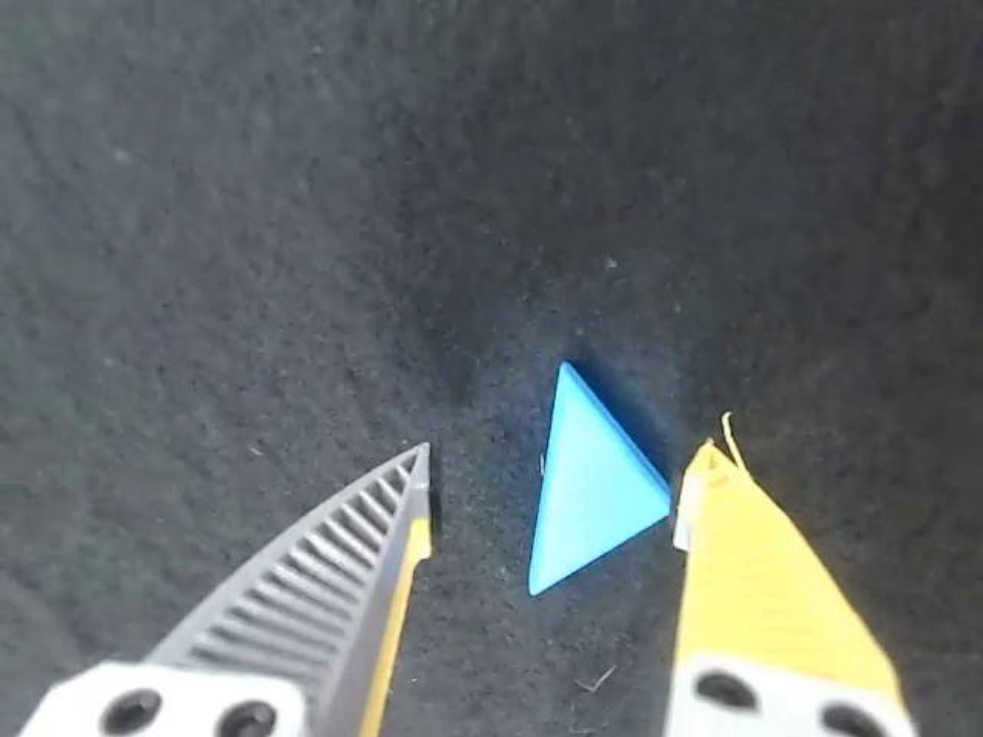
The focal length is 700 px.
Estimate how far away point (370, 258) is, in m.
0.120
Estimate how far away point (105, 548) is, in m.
0.147
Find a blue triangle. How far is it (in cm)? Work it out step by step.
Location: (592, 492)
Edges: (542, 478), (670, 493)
Apparent size = √((670 - 542)² + (493 - 478)²) = 129 px
True size ≈ 2.5 cm
Depth = focal length · true size / apparent size = 700 · 2.5 / 129 = 13.6 cm
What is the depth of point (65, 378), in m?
0.132
